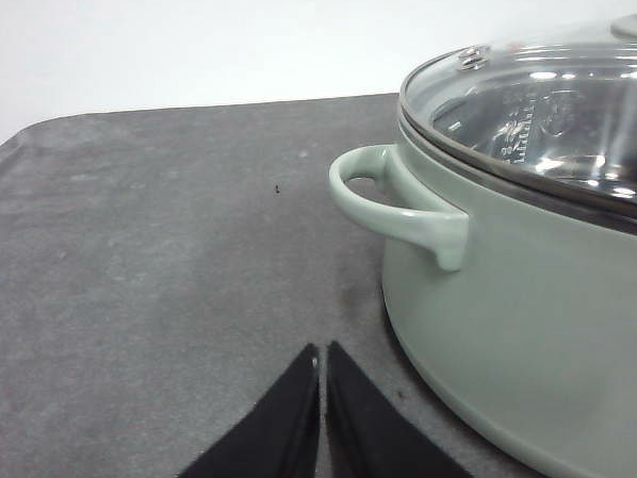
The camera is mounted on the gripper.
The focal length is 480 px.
So is the dark grey mat at (135, 284) further from the camera than 20 cm, would you say?
=> yes
More than 40 cm between the camera and the point at (444, 118)?
=> no
Of the two, the point at (112, 267) and the point at (31, 51), which is closest to the camera?
=> the point at (112, 267)
How far away does the point at (548, 112) sit from the point where this was shot?
=> 31.9 cm
